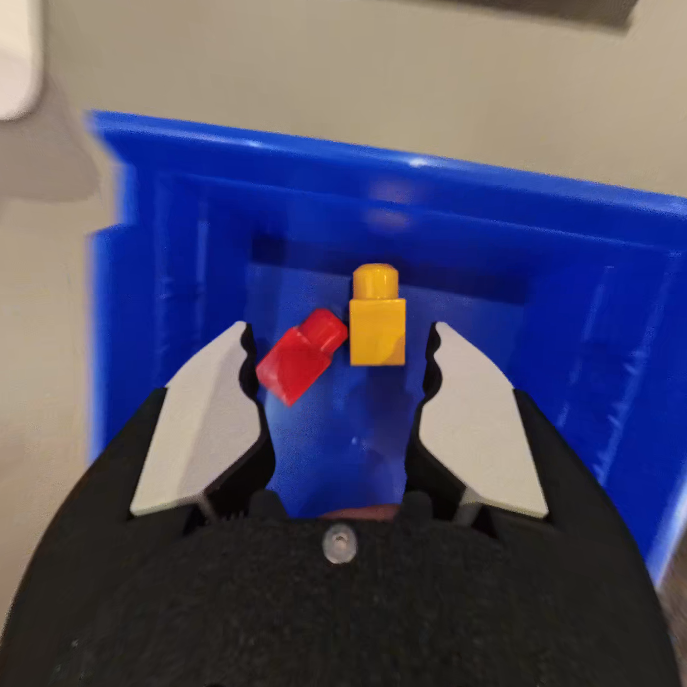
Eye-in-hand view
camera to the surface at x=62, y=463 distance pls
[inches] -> Roughly 9 inches.
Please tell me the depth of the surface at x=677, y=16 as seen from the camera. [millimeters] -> Roughly 162 millimeters.
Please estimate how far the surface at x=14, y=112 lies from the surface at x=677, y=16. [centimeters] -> Roughly 39 centimeters.
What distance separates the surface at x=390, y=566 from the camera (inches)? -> Roughly 2 inches.
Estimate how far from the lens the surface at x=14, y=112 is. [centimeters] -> Roughly 18 centimeters.
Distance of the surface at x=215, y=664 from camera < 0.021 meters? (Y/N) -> N.
